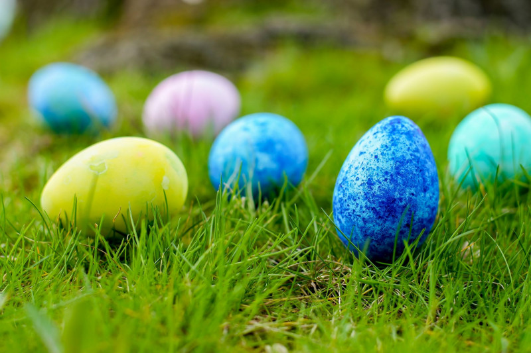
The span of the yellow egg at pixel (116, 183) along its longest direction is 2.1 inches.
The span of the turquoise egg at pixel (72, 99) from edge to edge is 1.6 inches.
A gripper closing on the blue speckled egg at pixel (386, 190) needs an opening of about 1.4 inches.
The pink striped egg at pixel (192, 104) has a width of 1.5 inches.
